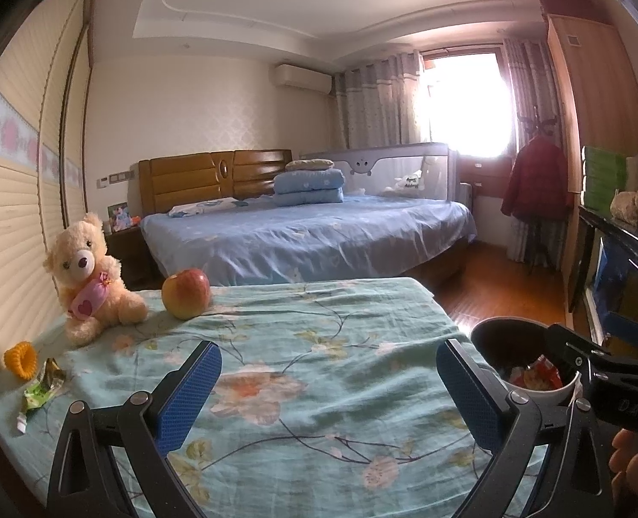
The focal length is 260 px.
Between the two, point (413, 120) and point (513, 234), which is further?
point (413, 120)

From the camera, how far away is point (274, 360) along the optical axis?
303 mm

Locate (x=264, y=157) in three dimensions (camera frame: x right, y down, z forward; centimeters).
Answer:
(-59.0, -110.1, 266.4)

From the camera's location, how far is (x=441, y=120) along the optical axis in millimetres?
2310

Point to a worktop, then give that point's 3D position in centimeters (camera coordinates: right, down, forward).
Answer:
(324, 358), at (0.7, 11.8, 29.8)

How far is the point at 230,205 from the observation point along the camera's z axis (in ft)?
6.80

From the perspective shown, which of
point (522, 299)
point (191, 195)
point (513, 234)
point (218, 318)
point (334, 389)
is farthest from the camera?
point (191, 195)

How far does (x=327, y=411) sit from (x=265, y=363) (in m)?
0.11

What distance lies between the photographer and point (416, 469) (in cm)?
14.5

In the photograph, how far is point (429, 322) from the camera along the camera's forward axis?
350 mm

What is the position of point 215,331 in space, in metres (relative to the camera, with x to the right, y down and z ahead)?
(-0.156, 0.108, 0.366)

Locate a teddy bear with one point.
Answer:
(89, 281)

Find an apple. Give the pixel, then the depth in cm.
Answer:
(185, 292), 38.5 cm

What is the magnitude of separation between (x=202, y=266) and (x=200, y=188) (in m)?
1.97

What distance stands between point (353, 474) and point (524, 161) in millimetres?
2328

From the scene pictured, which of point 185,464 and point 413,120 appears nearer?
point 185,464

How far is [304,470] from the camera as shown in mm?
157

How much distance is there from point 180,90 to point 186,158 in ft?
2.48

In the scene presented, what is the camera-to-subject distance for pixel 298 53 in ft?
7.52

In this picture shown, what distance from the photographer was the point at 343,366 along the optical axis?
0.28 m

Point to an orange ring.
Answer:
(20, 358)
